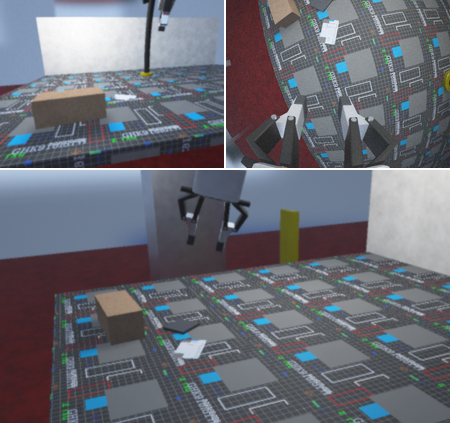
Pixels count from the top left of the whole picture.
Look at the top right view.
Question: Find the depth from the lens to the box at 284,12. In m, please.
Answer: 0.281 m

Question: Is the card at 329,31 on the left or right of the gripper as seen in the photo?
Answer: right

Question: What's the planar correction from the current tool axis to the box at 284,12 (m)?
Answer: 0.131 m left, 0.170 m up

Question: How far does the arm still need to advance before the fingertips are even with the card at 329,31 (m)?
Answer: 0.271 m

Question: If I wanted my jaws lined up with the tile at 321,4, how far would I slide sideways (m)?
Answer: 0.008 m left

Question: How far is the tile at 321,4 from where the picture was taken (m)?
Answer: 0.301 m

